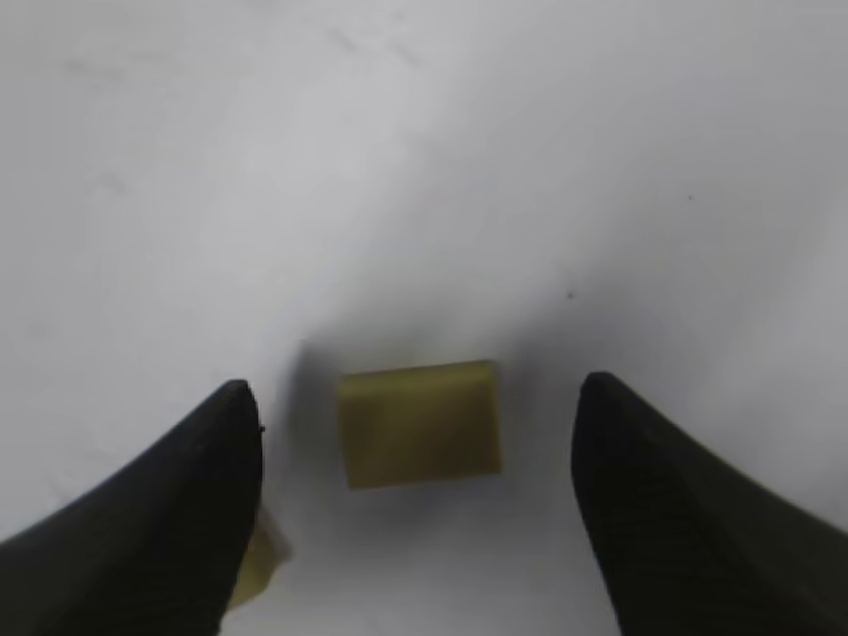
**Question:** Estimate depth: the small yellowish eraser at <418, 423>.
**Answer:** About 125 millimetres.

